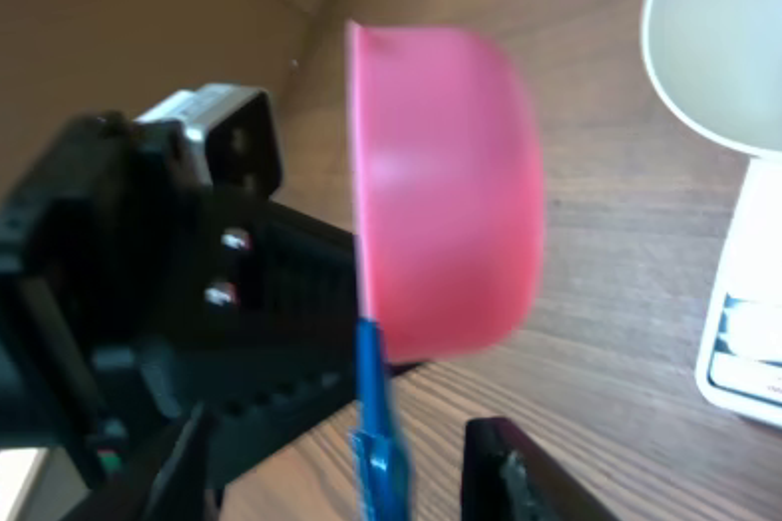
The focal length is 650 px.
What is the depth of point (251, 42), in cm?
89.8
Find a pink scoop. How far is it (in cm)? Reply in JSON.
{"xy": [446, 154], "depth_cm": 11.5}
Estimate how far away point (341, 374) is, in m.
0.149
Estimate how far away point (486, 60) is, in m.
0.128
